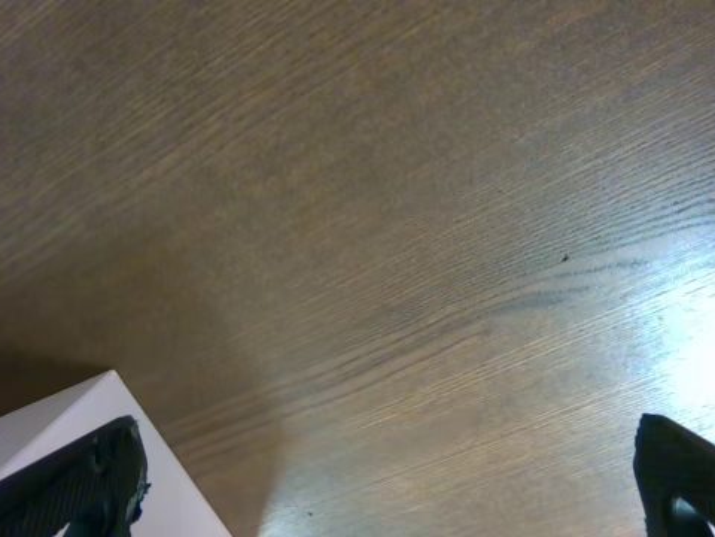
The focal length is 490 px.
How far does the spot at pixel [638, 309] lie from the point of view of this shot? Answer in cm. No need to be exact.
27

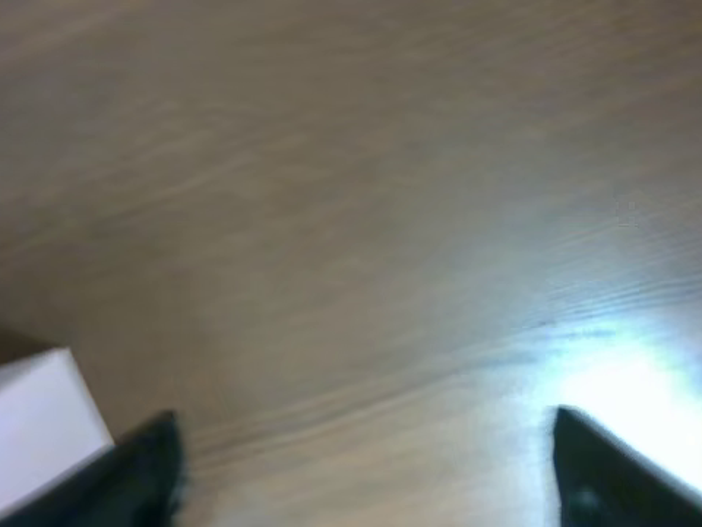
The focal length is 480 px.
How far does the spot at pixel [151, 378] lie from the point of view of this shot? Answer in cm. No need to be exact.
30

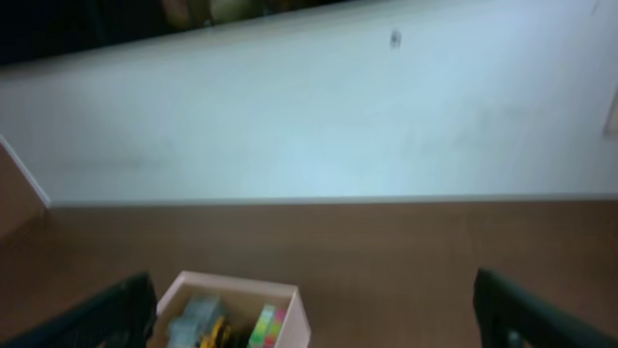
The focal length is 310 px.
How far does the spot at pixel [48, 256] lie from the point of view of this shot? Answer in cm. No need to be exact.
73

